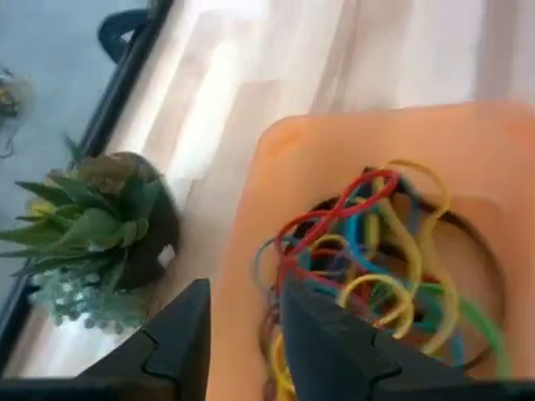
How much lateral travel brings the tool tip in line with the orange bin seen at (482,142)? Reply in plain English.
The lateral move that lines the hand up with the orange bin seen at (482,142) is 4.4in to the right.

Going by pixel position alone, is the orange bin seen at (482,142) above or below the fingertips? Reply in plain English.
The orange bin seen at (482,142) appears above the fingertips in the shot.

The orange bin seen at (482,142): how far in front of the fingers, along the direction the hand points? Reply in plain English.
The remaining forward travel before the fingers are even with the orange bin seen at (482,142) is 3.3in.

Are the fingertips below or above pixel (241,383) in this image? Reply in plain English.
The fingertips appear above pixel (241,383) in the image.

